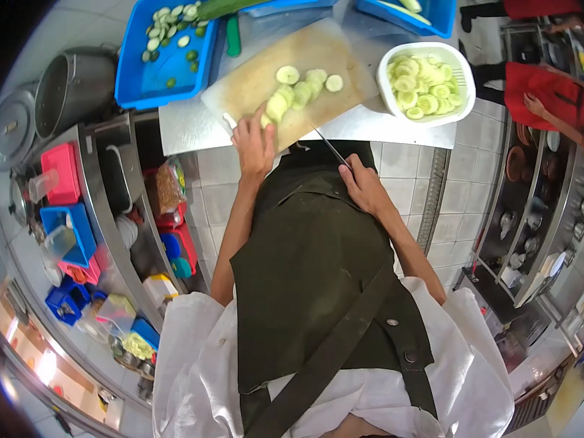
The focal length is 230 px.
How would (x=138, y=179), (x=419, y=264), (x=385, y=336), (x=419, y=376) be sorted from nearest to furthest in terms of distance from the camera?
(x=419, y=376)
(x=385, y=336)
(x=419, y=264)
(x=138, y=179)

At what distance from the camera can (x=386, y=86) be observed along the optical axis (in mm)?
363

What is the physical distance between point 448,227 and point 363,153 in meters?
1.50

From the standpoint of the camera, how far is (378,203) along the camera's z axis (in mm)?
428

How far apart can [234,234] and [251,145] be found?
0.18 metres

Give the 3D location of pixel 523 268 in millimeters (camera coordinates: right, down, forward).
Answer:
(2110, 440, 1180)

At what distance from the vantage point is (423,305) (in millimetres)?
241

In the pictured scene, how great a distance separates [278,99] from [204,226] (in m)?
1.33

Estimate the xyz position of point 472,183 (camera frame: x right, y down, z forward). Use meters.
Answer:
(1.535, -0.328, 1.455)

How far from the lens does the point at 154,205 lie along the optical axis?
3.600ft

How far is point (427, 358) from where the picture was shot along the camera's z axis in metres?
0.17

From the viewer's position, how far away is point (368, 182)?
431mm

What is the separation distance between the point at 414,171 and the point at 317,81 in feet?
4.33

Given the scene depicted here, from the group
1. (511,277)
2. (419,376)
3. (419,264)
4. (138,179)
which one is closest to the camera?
(419,376)

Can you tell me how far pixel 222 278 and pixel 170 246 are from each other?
1090 millimetres

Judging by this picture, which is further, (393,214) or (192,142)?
(192,142)

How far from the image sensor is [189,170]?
1359 millimetres

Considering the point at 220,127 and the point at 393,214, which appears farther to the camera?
the point at 220,127

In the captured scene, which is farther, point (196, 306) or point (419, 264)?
point (419, 264)

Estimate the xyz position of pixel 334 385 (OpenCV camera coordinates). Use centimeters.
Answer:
(3.4, 14.7, 15.6)

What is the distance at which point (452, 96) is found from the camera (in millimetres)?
384

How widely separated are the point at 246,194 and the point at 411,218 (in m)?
1.58

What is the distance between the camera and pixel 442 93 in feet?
1.29
